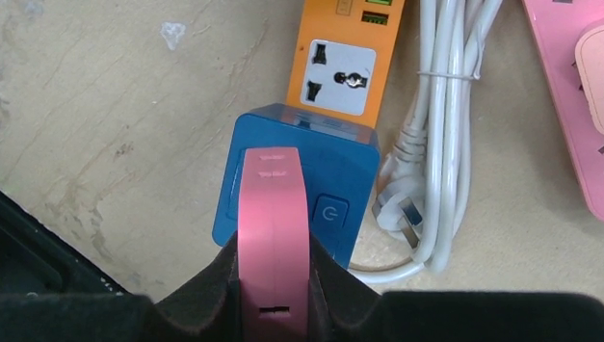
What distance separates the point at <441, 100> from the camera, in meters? I'd estimate 0.204 metres.
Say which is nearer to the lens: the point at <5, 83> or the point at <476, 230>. It looks like the point at <476, 230> is nearer.
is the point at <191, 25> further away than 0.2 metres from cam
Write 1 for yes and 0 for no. 1
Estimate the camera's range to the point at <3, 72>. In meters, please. Close to 0.287 metres.
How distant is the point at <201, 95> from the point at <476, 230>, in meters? Best guess: 0.185 metres.
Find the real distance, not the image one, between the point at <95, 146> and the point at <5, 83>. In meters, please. Best guess: 0.085 metres.
